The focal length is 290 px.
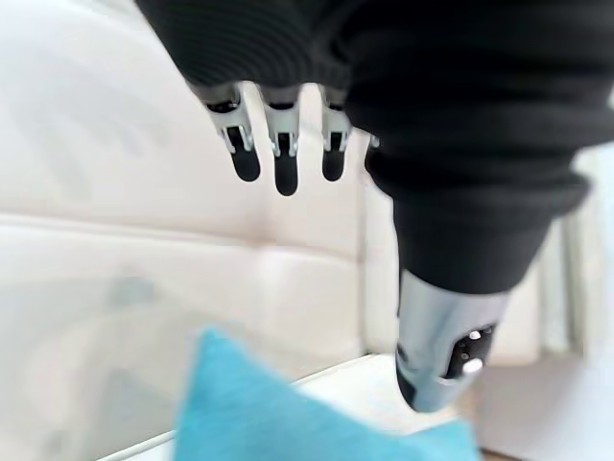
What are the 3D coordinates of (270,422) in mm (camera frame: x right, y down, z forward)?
(-20, 81, 126)

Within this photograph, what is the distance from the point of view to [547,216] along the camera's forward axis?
2.18 inches

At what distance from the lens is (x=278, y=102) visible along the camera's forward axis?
0.146m

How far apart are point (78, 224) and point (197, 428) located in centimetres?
18.3

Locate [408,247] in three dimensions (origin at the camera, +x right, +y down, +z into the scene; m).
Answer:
(0.021, 0.002, 0.066)

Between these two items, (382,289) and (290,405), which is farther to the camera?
(382,289)

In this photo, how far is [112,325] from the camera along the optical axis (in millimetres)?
231

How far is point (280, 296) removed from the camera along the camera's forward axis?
0.393 m

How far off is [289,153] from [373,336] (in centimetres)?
49.8

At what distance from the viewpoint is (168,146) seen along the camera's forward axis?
279 millimetres

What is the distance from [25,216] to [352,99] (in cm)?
25.2

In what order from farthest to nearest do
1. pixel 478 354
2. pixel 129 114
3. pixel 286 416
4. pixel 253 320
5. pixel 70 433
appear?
pixel 253 320, pixel 129 114, pixel 70 433, pixel 286 416, pixel 478 354

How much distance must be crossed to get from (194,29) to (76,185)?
223 mm

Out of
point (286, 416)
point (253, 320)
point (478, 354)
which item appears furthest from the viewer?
point (253, 320)

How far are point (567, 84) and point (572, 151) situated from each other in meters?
0.012

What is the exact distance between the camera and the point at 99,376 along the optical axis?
8.70 inches

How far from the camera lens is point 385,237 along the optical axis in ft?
1.999

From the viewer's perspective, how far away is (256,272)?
1.188ft

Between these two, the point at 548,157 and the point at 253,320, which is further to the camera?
the point at 253,320

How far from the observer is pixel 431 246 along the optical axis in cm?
6.2

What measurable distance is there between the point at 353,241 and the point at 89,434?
447mm

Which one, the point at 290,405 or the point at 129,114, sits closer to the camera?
the point at 290,405

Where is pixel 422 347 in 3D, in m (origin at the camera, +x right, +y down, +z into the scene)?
(0.028, 0.029, 0.076)
